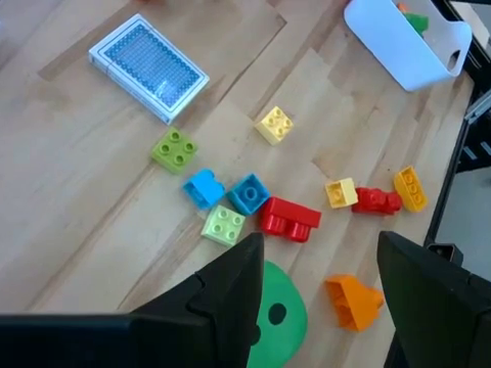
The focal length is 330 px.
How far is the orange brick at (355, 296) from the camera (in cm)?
38.8
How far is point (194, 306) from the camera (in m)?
0.060
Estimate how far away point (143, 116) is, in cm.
32.5
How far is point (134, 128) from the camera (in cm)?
31.8
